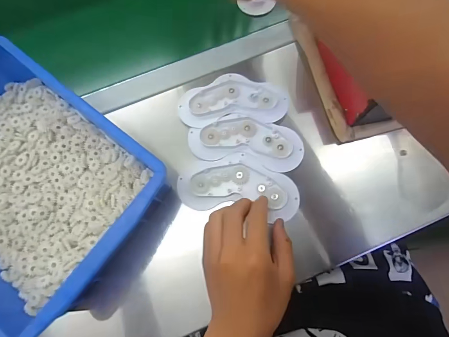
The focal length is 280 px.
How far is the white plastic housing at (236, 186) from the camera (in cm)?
35.6
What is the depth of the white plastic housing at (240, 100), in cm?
39.5
